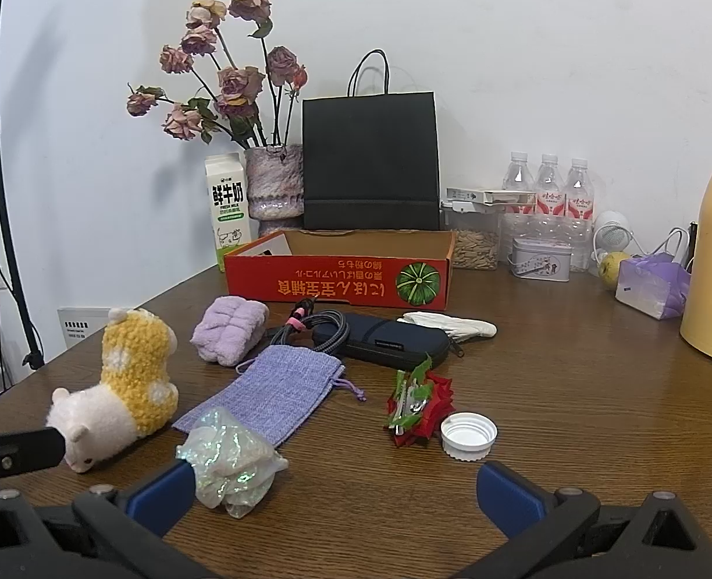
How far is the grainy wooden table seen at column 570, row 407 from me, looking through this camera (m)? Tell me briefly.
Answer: It's about 0.338m away.
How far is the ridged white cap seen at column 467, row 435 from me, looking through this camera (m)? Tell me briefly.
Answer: It's about 0.283m away.
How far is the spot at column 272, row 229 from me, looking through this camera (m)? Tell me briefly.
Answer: It's about 0.852m away.
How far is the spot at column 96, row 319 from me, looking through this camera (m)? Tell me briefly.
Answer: It's about 1.193m away.
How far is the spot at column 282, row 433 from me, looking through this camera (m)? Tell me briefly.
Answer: It's about 0.311m away.
